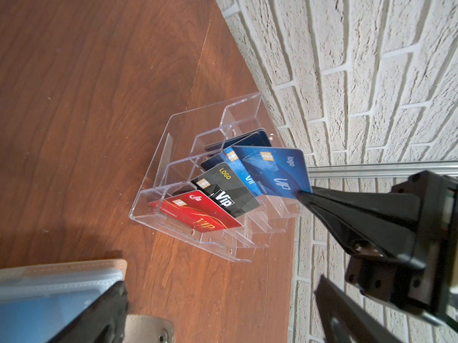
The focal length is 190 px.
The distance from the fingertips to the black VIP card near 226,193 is 3.7 inches.
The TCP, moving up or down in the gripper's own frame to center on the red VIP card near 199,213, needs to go 1.1 inches down.
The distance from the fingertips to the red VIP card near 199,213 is 3.8 inches.
